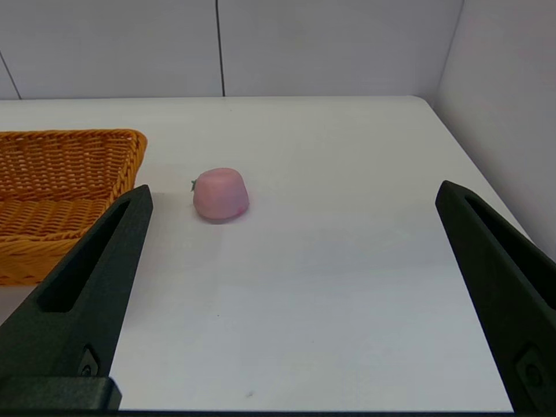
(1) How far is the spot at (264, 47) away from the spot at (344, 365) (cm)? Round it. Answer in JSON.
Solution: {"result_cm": 54}
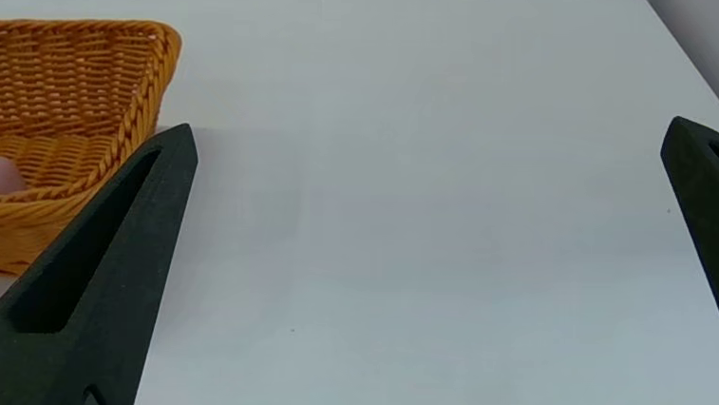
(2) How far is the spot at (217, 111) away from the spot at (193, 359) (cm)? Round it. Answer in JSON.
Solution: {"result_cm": 23}
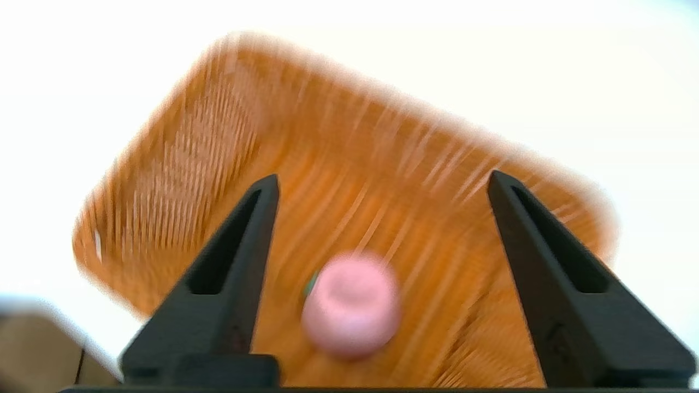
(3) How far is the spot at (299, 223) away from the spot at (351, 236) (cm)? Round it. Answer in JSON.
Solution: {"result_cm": 5}
